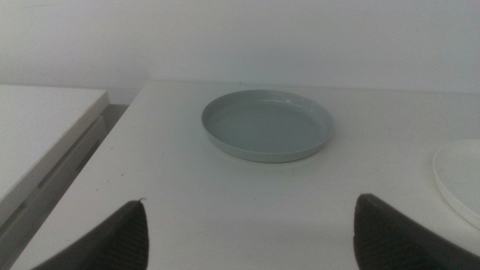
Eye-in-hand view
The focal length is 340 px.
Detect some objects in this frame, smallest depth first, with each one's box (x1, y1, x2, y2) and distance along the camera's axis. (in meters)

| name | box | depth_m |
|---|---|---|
| white round plate | [434, 140, 480, 229] | 0.418 |
| gray round tray | [202, 90, 334, 163] | 0.483 |

